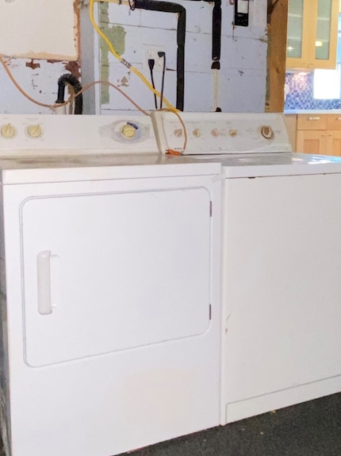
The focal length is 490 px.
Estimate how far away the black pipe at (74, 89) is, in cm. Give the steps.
Endpoints: (74, 75), (73, 114)
True size ≈ 16.4 cm
Size in the image = √((74 - 73)² + (114 - 75)²) = 39 px
Distance = focal length × true size / size in the image = 490 × 16.4 / 39 = 206.1 cm
